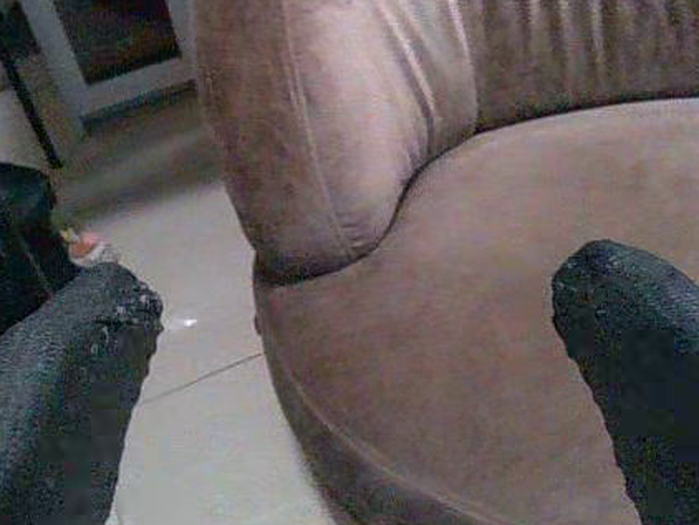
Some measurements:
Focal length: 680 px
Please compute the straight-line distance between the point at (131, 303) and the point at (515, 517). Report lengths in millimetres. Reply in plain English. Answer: Measured in 3D, the distance from the point at (131, 303) to the point at (515, 517) is 460 mm.
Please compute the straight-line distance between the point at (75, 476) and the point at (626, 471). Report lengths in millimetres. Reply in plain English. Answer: Measured in 3D, the distance from the point at (75, 476) to the point at (626, 471) is 67 mm.
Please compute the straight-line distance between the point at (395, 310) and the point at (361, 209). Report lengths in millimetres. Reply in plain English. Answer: Measured in 3D, the distance from the point at (395, 310) to the point at (361, 209) is 99 mm.
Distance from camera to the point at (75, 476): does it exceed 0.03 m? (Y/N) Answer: Y
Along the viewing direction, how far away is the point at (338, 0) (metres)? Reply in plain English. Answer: The range from the camera to the point at (338, 0) is 0.587 m.
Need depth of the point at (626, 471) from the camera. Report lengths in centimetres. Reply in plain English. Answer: The point at (626, 471) appears at a camera distance of 8.9 cm.
